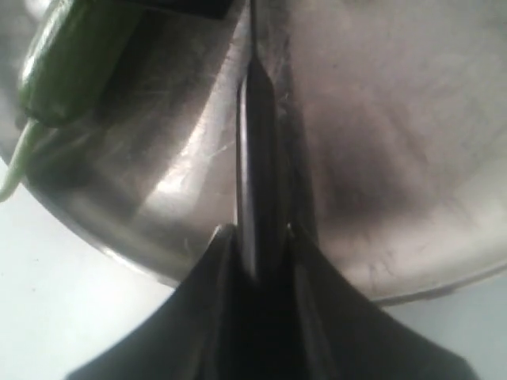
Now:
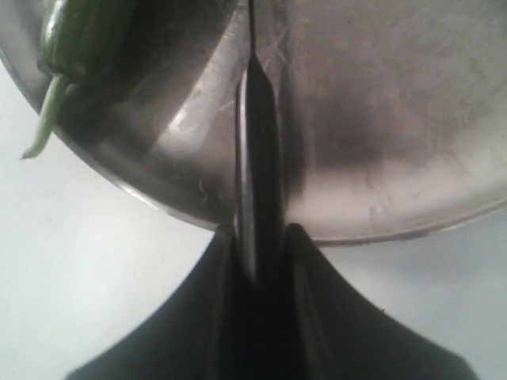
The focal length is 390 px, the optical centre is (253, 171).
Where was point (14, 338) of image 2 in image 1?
out of view
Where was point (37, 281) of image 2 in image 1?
[21, 344]
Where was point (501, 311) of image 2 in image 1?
out of view
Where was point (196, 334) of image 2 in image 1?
on the gripper
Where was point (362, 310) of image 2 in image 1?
on the gripper
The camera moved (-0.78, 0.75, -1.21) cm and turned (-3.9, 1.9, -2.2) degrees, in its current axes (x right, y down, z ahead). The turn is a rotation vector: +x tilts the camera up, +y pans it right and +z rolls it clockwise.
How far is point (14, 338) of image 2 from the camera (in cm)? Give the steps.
In image 1: out of view, so can't triangulate
Depth ≈ 18.1 cm
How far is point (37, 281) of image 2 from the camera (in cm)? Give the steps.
In image 1: (21, 344)
Lens distortion: small
Corrected for the turn = (21, 344) rotated by (3.9, -1.9, 2.2) degrees = (4, 307)
Disparity in x = 4 − 37 = -33 px
Pixels from centre = 4 − 253 = -249 px
Depth = (focal length × move right − pixels from centre × move ahead) ÷ disparity = (390 × (-0.78) − (-249) × (-1.21)) ÷ (-33) = (-304.2 − 301.29) ÷ (-33) = -605.49 ÷ (-33) = 18.3 cm
